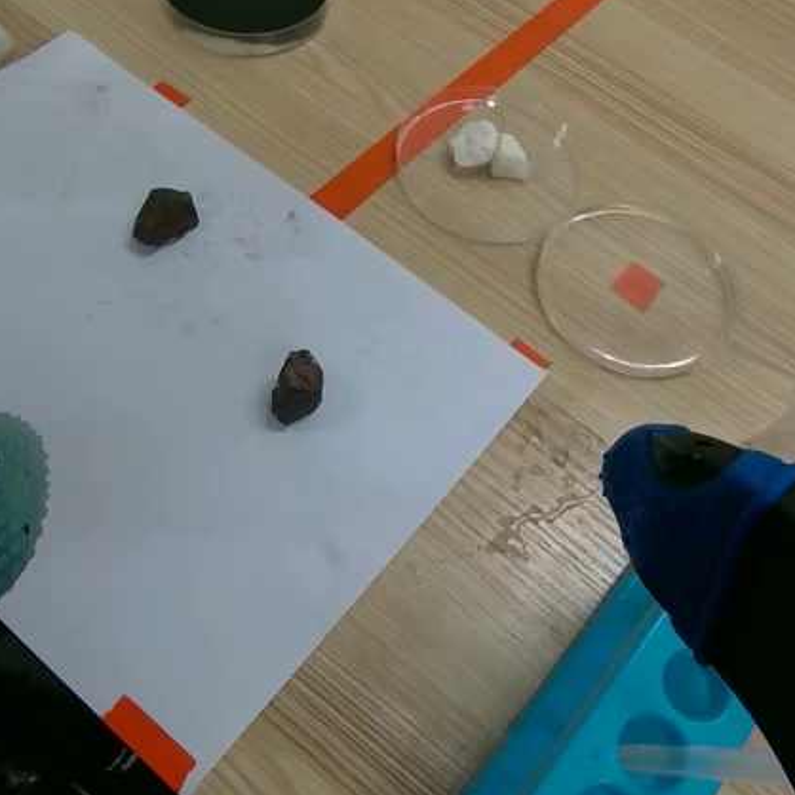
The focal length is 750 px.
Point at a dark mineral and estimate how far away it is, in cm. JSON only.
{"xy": [299, 383], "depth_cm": 28.1}
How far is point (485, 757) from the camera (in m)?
0.249
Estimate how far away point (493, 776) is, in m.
0.236
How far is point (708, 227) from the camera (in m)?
0.359
